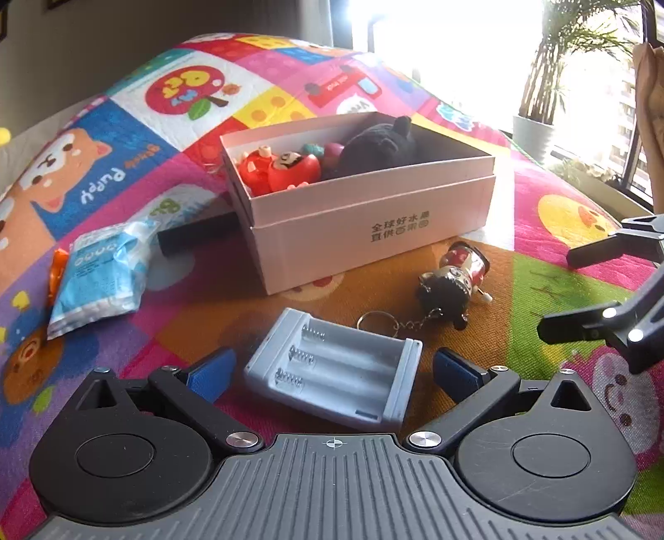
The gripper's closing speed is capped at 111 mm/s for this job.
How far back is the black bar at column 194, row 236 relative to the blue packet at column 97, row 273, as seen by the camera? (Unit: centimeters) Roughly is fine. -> ~8 centimeters.
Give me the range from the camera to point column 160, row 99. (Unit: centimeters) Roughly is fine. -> ~36 centimeters.
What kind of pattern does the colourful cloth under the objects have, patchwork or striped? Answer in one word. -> Patchwork
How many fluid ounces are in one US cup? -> 8 fluid ounces
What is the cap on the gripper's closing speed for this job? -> The closing speed is capped at 111 mm/s.
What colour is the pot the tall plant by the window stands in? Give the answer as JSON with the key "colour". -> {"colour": "white"}
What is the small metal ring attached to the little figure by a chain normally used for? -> It is normally used for holding keys.
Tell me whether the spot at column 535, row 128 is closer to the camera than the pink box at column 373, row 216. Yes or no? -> No.
